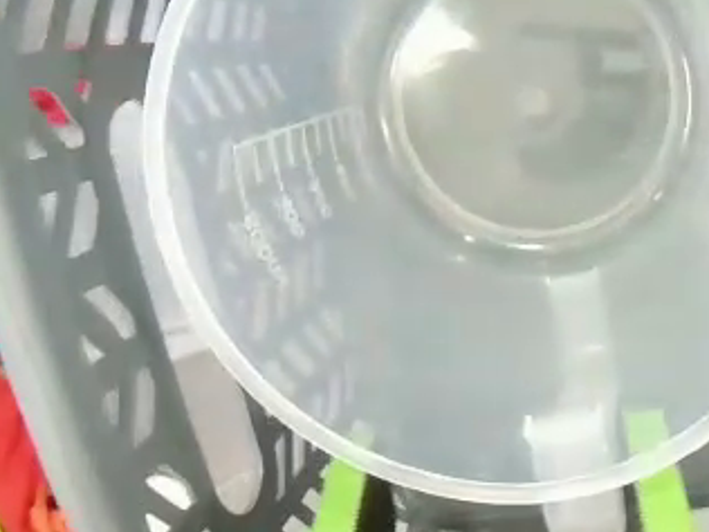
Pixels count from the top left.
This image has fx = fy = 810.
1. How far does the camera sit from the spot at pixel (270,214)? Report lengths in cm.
14.5 cm.
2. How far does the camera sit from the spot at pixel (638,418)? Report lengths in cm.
11.7 cm.
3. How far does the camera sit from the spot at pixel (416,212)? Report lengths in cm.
20.0 cm.
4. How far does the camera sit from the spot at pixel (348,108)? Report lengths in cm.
18.4 cm.
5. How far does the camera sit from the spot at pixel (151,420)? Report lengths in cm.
14.2 cm.
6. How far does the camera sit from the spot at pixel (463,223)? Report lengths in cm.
20.5 cm.
